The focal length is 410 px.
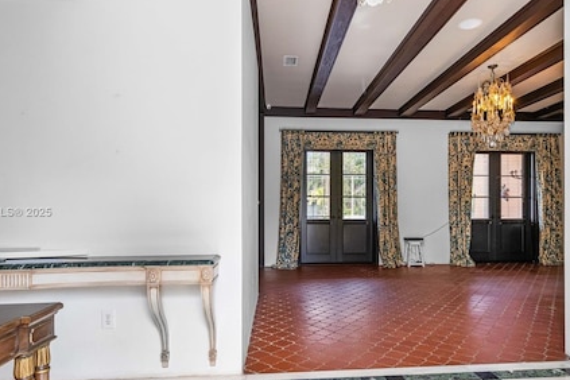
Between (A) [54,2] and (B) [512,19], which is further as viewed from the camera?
(B) [512,19]

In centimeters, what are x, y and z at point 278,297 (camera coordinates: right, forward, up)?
(-7, 521, -137)

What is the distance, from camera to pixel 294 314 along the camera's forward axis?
435 centimetres

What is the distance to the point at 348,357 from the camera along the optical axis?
3071 mm

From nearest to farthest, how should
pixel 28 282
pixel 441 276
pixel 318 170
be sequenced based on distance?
1. pixel 28 282
2. pixel 441 276
3. pixel 318 170

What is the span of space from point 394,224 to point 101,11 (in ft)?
20.1

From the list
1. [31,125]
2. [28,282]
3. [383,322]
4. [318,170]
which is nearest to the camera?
[28,282]

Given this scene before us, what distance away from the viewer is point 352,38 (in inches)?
182

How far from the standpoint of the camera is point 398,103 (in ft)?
24.4

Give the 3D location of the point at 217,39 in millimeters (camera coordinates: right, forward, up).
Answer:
(-448, 2911, 1014)

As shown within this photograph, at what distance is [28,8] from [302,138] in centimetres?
537

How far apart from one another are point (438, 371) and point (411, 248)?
524cm

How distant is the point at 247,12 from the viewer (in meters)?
3.40

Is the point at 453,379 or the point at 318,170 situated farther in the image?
the point at 318,170

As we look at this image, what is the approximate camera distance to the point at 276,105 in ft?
25.7

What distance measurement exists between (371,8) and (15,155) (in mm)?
3151

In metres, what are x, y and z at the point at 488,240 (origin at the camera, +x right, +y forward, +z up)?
(4.17, 8.16, -1.04)

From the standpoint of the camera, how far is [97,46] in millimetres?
2926

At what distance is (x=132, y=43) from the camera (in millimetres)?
2927

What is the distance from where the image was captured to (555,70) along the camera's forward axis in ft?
18.6

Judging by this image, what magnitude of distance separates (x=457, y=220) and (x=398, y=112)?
239 cm

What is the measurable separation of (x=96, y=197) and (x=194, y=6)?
146 centimetres

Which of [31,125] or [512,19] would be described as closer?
[31,125]
